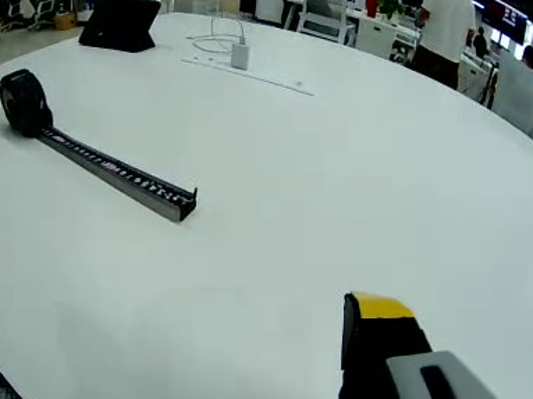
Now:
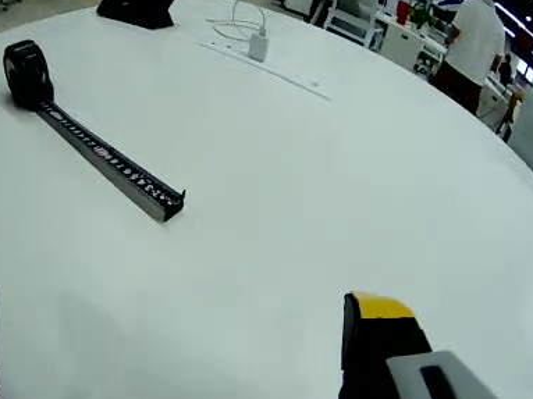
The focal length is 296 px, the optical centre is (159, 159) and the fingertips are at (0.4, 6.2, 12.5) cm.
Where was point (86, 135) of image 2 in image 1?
[92, 153]
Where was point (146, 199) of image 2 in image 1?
[160, 202]
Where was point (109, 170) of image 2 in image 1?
[119, 181]
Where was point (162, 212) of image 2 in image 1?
[177, 212]
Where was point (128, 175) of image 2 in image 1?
[139, 184]
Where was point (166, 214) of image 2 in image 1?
[181, 214]
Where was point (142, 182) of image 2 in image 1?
[154, 188]
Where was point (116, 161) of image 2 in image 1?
[124, 173]
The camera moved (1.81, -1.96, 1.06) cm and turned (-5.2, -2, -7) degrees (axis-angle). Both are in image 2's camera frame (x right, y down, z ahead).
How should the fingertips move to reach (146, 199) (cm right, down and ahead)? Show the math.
In image 1: (160, 202)
Lens distortion: small
With the camera's turn undone = (160, 202) rotated by (5.2, 2, 7) degrees = (167, 175)
Parallax in y = 175 - 199 = -24 px
Pixels from centre = 175 - 159 = 16 px
Depth = (focal length * move down - pixels from centre * move ahead) / parallax = (296 * (-1.96) - 16 * 1.06) / (-24) = (-580.16 - 16.96) / (-24) = -597.12 / (-24) = 24.9 cm
Right of the camera = (x - centre x) * depth / focal length = (146 - 159) * 24.9 / 296 = -1.1 cm
Down from the camera = (y - centre y) * depth / focal length = (199 - 159) * 24.9 / 296 = 3.4 cm
Offset = (right, down, depth) - fingertips = (-1.1, 3.4, 24.9) - (0.4, 6.2, 12.5) = (-1.5, -2.8, 12.4) cm
Would the fingertips close on that exact spot? no
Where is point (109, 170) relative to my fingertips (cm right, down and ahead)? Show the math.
In image 1: (119, 181)
Lens distortion: small
With the camera's turn undone = (119, 181) rotated by (5.2, 2, 7) degrees = (129, 150)
Parallax in x = 129 - 109 = 20 px
Pixels from centre = 129 - 159 = -30 px
Depth = (focal length * move right - pixels from centre * move ahead) / parallax = (296 * 1.81 - (-30) * 1.06) / 20 = (535.76 - (-31.8)) / 20 = 567.56 / 20 = 28.4 cm
Right of the camera = (x - centre x) * depth / focal length = (109 - 159) * 28.4 / 296 = -4.8 cm
Down from the camera = (y - centre y) * depth / focal length = (170 - 159) * 28.4 / 296 = 1.1 cm
Offset = (right, down, depth) - fingertips = (-4.8, 1.1, 28.4) - (0.4, 6.2, 12.5) = (-5.2, -5.1, 15.9) cm
Would the fingertips close on that exact spot? no
